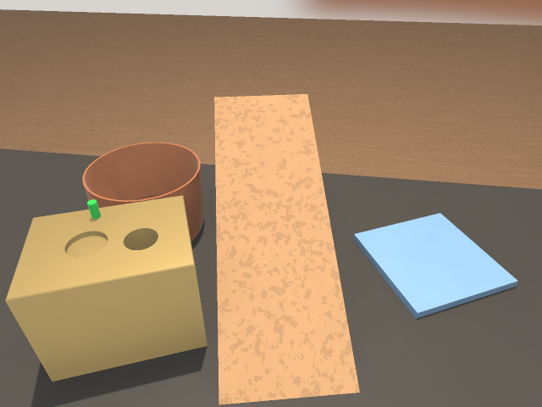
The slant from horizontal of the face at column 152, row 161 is 88°.
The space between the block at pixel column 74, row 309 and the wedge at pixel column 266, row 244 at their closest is 7mm.
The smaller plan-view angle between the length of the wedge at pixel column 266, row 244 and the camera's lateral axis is 85°.
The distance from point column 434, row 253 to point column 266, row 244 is 128mm.
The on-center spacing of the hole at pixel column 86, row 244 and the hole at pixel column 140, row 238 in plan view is 28mm.
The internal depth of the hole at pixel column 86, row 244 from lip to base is 3mm.
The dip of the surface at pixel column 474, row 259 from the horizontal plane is 0°.
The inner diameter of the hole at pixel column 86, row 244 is 21mm.
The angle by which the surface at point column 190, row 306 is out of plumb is 0°.
